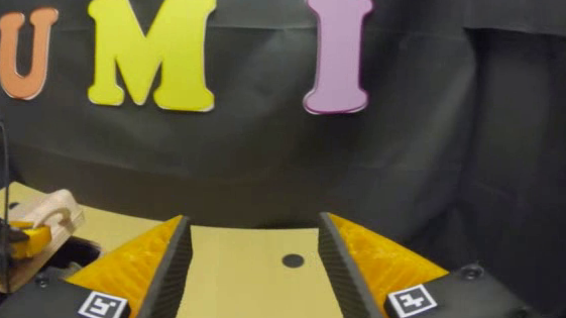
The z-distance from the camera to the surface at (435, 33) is 788 millimetres.
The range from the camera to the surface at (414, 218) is 996 millimetres.
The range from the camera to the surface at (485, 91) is 885 millimetres.
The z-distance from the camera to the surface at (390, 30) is 738 millimetres.
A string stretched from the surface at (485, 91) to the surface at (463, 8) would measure 295 millimetres.
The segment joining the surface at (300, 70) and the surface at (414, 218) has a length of 647 millimetres.
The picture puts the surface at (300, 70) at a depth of 737 millimetres.
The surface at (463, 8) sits 793 millimetres from the camera.
